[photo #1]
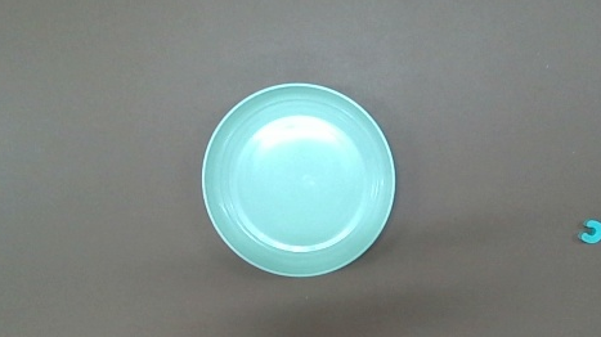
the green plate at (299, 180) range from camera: 20.7 in
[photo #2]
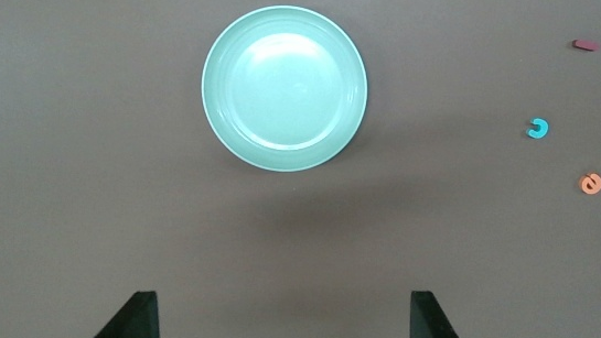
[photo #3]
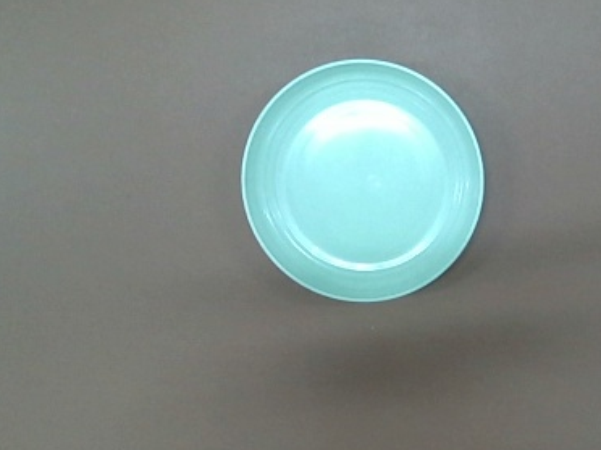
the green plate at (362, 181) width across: 7.8 in
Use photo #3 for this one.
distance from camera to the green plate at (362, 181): 20.7 in
